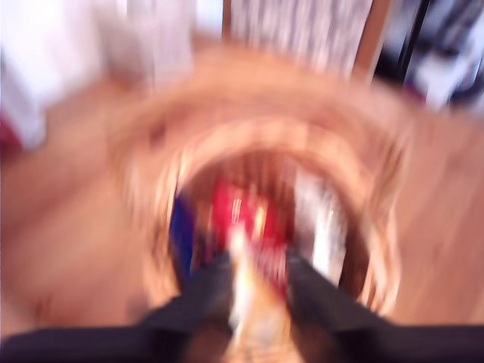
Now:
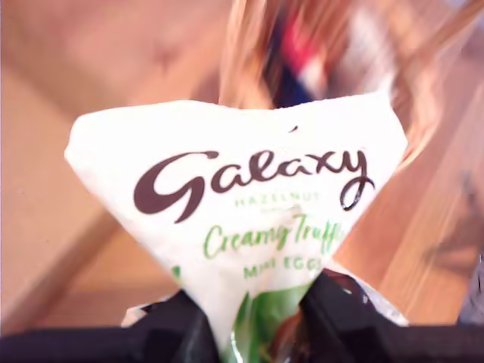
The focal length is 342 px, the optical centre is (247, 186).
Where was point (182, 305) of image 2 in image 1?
on the gripper
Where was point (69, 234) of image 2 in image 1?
out of view
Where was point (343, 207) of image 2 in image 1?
moved
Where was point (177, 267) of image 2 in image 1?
moved
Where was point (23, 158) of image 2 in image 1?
out of view
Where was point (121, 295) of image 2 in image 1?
out of view
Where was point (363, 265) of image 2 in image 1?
out of view
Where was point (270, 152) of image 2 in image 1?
moved
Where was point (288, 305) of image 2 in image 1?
moved
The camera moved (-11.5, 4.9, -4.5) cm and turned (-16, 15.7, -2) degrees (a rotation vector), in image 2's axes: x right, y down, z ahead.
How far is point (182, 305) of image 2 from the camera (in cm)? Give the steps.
Same point in image 1: it moves with the camera, so can't triangulate
Depth by eye ≈ 9.0 cm
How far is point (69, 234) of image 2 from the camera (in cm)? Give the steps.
Same point in image 1: out of view, so can't triangulate
Depth by eye ≈ 24.3 cm
